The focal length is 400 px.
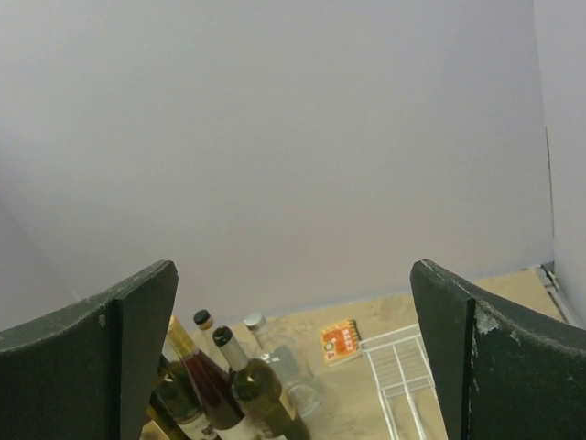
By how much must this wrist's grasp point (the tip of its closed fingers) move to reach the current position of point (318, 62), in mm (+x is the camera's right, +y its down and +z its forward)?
(44, -290, 542)

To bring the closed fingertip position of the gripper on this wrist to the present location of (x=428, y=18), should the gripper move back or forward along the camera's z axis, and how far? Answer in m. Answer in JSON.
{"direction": "forward", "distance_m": 0.483}

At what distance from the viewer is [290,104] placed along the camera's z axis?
73.6 centimetres

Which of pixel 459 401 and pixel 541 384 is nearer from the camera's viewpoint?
pixel 541 384

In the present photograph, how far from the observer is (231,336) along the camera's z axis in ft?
1.85

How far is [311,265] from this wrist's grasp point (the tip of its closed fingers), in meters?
0.78

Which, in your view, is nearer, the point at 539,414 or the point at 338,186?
the point at 539,414

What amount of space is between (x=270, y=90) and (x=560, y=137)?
0.49 m

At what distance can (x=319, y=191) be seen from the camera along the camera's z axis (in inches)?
32.38

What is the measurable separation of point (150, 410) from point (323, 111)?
1.994 feet

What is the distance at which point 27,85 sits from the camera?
0.80 meters

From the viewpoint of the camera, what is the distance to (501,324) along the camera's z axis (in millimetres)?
85

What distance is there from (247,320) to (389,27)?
53.3 centimetres

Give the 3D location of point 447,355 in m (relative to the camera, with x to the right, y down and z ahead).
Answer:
(0.045, 0.039, 0.114)

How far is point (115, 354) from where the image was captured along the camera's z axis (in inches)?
3.92

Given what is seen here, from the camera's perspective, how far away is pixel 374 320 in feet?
2.87

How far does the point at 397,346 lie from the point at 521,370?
0.76m

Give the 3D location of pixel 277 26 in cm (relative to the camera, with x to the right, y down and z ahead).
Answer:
(-2.5, -32.5, 67.0)

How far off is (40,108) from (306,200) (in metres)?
0.58

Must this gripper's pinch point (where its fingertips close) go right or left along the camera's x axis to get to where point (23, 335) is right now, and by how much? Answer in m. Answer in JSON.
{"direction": "left", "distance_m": 0.054}

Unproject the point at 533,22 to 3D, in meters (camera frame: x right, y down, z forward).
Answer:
(0.376, -0.309, 0.616)

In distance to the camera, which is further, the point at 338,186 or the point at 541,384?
the point at 338,186

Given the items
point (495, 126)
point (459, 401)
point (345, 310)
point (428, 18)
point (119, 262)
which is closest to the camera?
point (459, 401)

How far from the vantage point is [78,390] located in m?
0.08

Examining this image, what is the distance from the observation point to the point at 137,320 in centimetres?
11.3

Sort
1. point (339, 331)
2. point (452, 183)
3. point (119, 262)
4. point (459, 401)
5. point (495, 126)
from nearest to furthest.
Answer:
point (459, 401) < point (495, 126) < point (452, 183) < point (339, 331) < point (119, 262)

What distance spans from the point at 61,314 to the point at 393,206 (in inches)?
30.32
